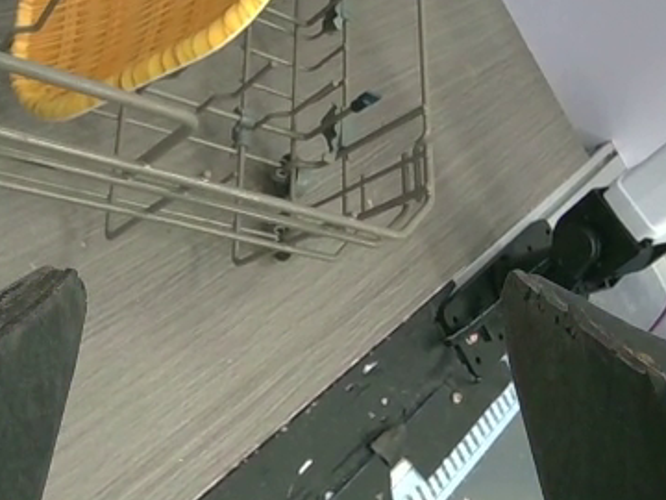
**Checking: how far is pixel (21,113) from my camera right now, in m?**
About 0.44 m.

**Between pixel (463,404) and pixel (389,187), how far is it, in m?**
About 0.19 m.

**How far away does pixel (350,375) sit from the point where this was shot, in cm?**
About 56 cm.

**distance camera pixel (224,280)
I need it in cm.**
About 51 cm.

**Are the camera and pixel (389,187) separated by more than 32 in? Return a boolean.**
False

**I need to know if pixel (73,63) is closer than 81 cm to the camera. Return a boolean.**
True

